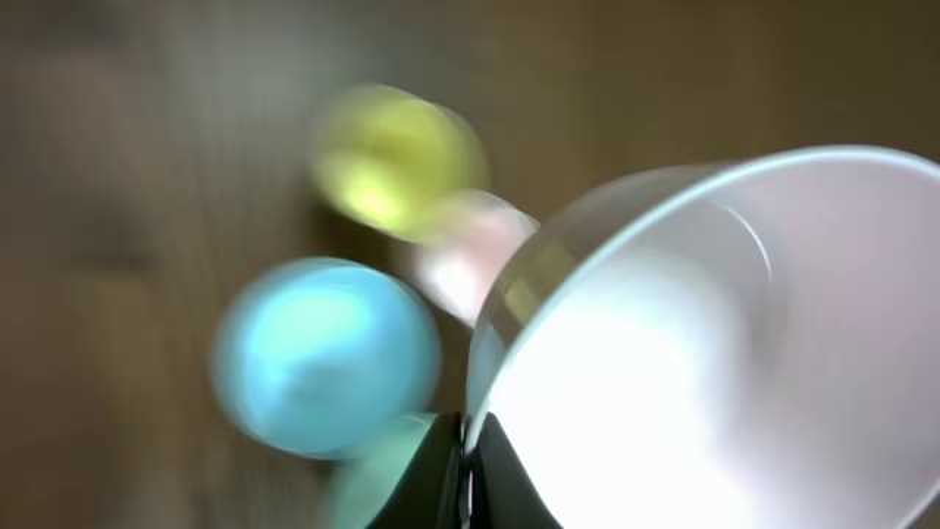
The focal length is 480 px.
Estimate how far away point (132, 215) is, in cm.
27.6
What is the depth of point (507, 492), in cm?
6.2
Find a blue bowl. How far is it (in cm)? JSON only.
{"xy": [328, 347], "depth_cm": 33.1}
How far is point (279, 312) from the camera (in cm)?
31.6
